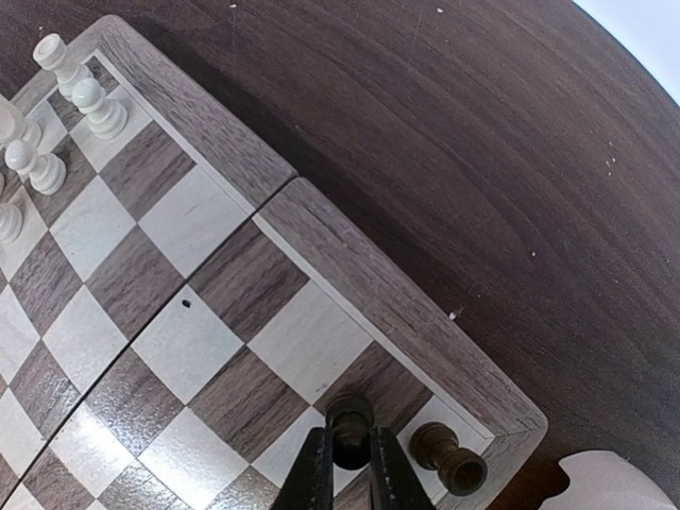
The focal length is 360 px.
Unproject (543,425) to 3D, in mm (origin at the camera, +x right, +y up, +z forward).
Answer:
(81, -71, 120)

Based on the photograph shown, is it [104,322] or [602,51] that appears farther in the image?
[602,51]

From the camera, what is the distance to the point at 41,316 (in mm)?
103

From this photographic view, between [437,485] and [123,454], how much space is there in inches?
4.53

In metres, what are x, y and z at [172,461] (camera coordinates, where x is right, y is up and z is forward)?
(-0.060, -0.073, 0.101)

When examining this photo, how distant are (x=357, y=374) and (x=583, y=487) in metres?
0.126

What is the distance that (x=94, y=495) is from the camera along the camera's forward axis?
0.093 m

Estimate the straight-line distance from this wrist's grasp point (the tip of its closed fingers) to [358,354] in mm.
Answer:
32

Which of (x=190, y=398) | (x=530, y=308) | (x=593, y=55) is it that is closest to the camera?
(x=190, y=398)

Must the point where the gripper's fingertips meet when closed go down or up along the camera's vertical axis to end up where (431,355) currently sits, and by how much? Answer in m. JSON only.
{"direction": "up", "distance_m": 0.019}

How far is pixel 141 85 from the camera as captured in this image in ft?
0.407

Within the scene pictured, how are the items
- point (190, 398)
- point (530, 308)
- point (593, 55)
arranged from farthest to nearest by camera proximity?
point (593, 55) → point (530, 308) → point (190, 398)

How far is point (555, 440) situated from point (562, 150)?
0.518 feet

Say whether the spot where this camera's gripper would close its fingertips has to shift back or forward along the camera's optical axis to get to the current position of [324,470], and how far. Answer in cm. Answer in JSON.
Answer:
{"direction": "back", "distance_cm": 2.0}

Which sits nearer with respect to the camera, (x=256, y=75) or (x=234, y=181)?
(x=234, y=181)

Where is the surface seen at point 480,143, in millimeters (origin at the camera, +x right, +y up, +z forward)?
(68, 54, 167)

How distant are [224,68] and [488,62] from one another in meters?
0.147

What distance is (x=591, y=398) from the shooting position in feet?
0.495

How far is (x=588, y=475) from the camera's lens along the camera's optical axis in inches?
4.85

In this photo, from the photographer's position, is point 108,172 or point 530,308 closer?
point 108,172

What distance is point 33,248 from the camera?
0.106 metres

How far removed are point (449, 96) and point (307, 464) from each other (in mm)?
174

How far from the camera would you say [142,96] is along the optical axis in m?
0.123

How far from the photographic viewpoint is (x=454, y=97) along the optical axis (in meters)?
0.170

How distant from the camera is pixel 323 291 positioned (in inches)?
4.67

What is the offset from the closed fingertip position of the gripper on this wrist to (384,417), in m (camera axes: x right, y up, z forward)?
(0.012, -0.002, 0.022)

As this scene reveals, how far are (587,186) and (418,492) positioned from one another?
0.618ft
